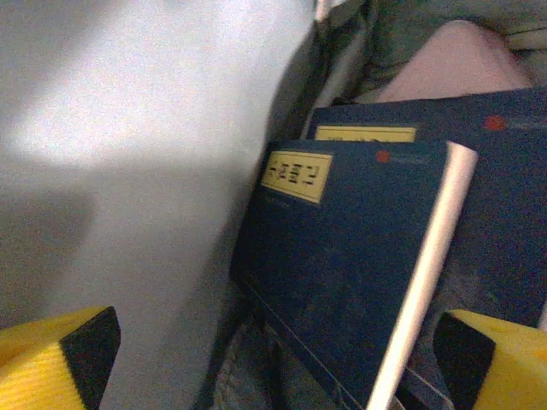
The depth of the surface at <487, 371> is 7 centimetres.
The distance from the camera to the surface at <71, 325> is 8 centimetres.
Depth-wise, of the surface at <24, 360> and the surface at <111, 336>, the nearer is the surface at <24, 360>.
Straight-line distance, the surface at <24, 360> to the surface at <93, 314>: 2 centimetres.
